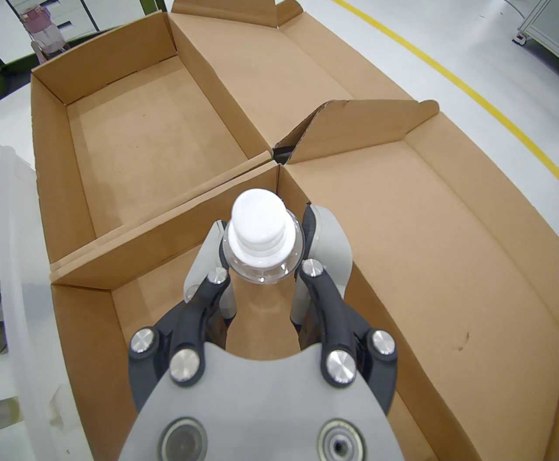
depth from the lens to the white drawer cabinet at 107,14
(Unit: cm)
123.3
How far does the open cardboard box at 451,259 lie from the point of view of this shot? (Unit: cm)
18.0
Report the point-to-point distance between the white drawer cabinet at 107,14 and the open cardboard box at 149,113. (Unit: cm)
179.0
